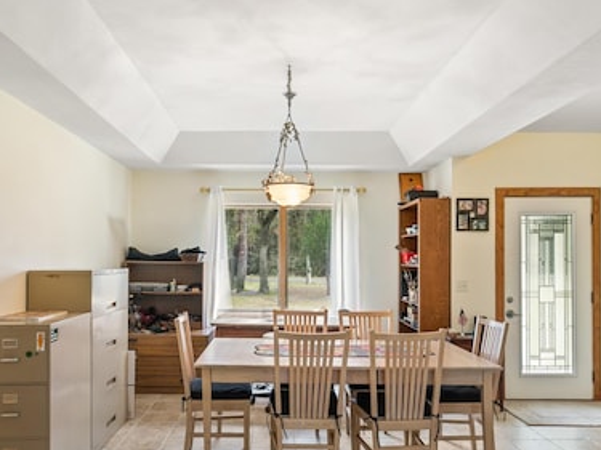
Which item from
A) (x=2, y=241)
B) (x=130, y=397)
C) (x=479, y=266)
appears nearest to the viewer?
(x=2, y=241)

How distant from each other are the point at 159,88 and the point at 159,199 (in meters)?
2.31

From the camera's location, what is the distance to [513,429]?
5.08 meters

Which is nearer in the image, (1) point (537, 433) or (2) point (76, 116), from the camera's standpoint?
(2) point (76, 116)

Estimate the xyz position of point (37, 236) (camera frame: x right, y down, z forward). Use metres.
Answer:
(-1.86, 0.08, 3.99)

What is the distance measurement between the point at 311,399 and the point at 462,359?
110 cm

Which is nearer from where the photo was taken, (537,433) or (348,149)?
(537,433)

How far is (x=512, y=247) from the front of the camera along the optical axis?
20.5 ft

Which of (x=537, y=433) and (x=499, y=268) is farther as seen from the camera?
(x=499, y=268)

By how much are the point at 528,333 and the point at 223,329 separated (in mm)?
3082

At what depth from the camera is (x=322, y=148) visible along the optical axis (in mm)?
6396

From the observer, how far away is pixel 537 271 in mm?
6279

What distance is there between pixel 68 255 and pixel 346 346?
2.45m

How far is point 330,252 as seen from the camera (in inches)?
276

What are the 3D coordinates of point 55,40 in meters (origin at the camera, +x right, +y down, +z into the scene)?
(-1.31, -0.99, 3.07)

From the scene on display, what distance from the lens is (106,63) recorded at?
3.77 meters

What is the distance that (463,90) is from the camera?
4.45 metres

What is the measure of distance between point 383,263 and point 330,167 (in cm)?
132

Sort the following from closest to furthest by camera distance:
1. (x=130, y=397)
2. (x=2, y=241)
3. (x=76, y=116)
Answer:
(x=2, y=241)
(x=76, y=116)
(x=130, y=397)

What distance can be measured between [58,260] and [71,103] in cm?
127

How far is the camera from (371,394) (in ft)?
11.9

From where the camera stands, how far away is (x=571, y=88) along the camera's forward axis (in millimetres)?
4002

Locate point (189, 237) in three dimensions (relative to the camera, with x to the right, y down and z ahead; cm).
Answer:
(-131, 15, 688)
